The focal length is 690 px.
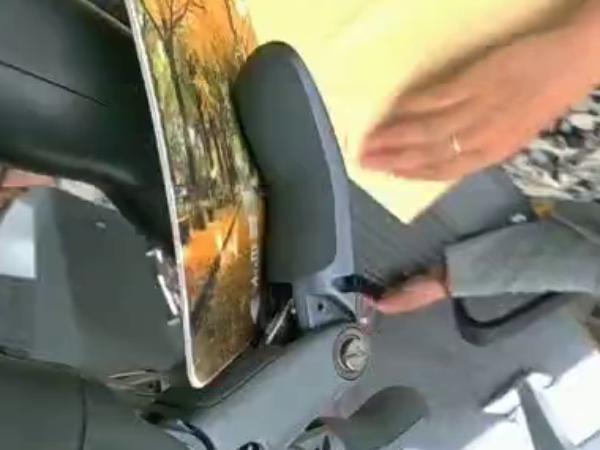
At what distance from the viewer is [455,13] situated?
444mm

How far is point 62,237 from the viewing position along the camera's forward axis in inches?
47.39

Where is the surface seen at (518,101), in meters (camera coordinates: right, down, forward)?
(0.142, -0.080, 0.449)

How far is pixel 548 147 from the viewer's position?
0.76 meters

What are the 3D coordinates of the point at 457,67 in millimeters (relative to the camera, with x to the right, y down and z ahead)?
(109, -110, 481)

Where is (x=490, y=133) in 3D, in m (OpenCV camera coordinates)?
(0.125, -0.060, 0.456)

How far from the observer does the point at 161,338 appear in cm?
119.9

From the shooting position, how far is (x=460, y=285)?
37.38 inches

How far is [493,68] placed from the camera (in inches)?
17.68

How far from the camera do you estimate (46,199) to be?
1263mm

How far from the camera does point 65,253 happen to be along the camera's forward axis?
46.54 inches

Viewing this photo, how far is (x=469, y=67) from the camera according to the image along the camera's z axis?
0.46 m
